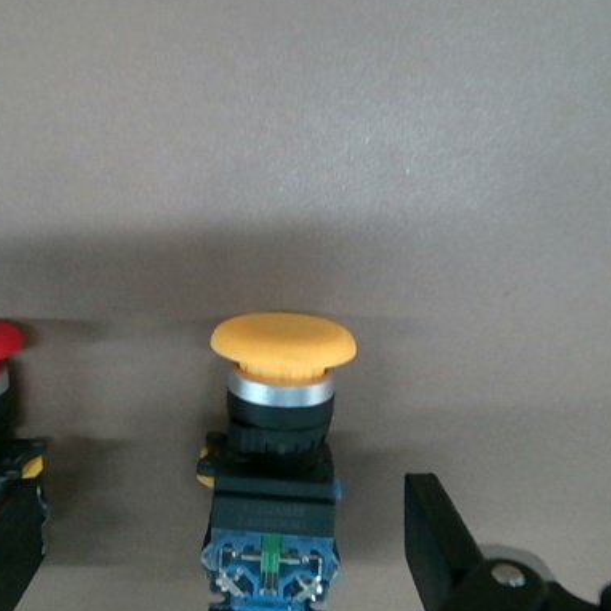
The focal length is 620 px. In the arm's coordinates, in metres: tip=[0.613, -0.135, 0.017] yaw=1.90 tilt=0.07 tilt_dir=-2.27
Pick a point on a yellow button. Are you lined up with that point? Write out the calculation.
Yellow button: at (285, 341)
Spot straight below the gripper: (222, 484)
Gap right in the picture ≈ 0.017 m
Gap up in the picture ≈ 0.038 m
Picture right, in the arm's axes = (cos(yaw), sin(yaw)) = (cos(1.90), sin(1.90)) = (-0.323, 0.946)
Picture up, in the arm's axes = (-sin(yaw), cos(yaw)) = (-0.946, -0.323)
Move = gap right × picture right + gap up × picture up = 0.017 × (-0.323, 0.946) + 0.038 × (-0.946, -0.323) = (-0.041, 0.004) m
Goal = tip + move = (0.613, -0.135) + (-0.041, 0.004) = (0.572, -0.131) m
Distance to move = √((-0.041)² + 0.004²) = 0.041 m
Lined up (within 0.02 m)? 0.041 ≥ 0.02, so no
